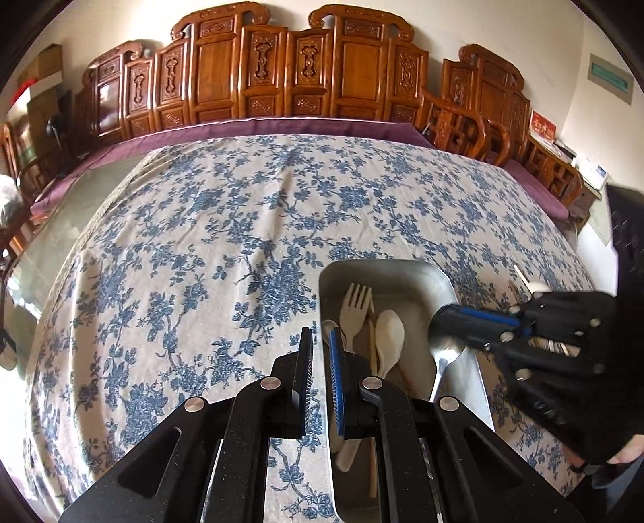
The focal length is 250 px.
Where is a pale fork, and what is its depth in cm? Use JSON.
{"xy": [356, 302], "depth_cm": 23.0}
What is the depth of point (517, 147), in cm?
105.6
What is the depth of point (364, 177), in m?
0.415
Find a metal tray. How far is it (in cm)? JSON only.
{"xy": [410, 287], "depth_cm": 24.1}
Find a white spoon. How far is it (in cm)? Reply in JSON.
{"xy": [390, 331], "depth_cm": 21.2}
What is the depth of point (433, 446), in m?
0.058
